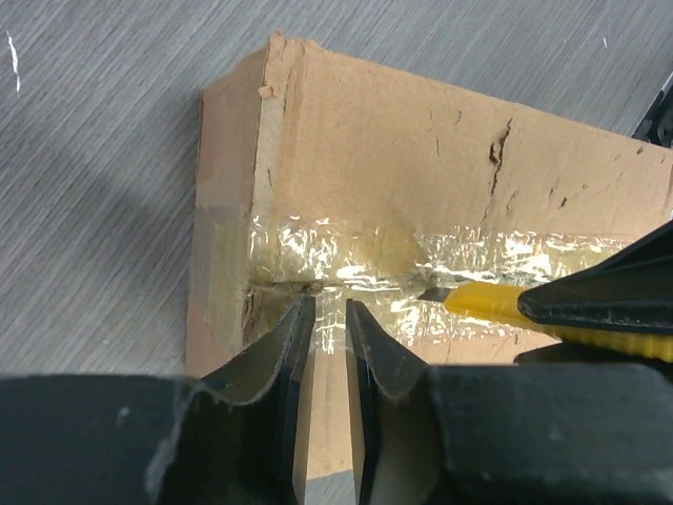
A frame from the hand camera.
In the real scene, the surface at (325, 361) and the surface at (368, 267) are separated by 4.0cm, point to point.
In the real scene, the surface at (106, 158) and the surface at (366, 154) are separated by 13.4cm, point to point.
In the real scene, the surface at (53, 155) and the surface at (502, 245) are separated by 21.1cm, point to point.
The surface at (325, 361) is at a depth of 16.0cm.
